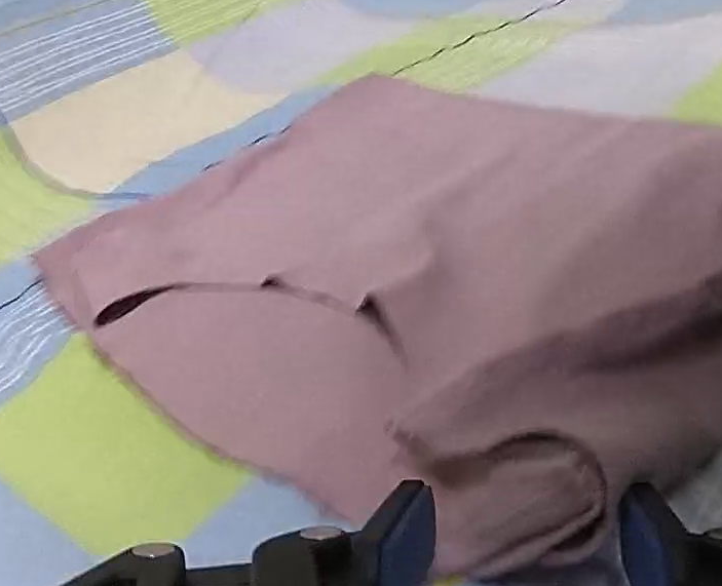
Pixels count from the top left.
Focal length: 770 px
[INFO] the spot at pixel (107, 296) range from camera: 34.0cm
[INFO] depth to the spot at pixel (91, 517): 22.4cm
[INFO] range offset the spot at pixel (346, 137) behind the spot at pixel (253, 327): 13.6cm
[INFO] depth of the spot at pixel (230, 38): 65.0cm
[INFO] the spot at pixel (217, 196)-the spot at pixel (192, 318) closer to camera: the spot at pixel (192, 318)
